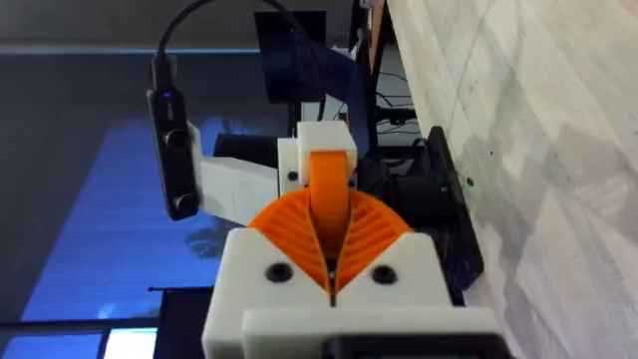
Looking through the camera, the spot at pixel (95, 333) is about 7.8 ft away.
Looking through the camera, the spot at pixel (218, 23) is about 11.0 ft away.
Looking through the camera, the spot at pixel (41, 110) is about 10.4 ft away.
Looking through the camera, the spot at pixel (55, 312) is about 7.9 ft away.
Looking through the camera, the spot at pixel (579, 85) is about 0.8 ft away.
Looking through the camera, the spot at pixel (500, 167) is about 1.1 ft away.
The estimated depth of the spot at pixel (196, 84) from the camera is 11.2 ft.
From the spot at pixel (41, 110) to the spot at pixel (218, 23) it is 5.7 ft.
